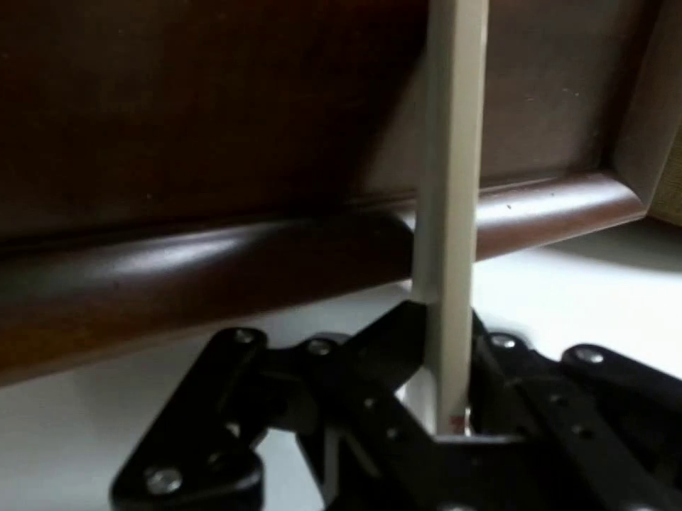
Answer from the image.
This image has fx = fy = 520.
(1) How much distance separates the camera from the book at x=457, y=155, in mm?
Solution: Roughly 131 mm.
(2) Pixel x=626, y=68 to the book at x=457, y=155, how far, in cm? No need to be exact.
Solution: Roughly 27 cm.
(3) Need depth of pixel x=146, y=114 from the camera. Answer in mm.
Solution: Roughly 172 mm.
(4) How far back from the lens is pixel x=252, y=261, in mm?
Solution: Roughly 200 mm.
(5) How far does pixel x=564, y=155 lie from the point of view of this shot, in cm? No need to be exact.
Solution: Roughly 33 cm.
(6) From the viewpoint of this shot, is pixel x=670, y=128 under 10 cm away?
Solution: No.
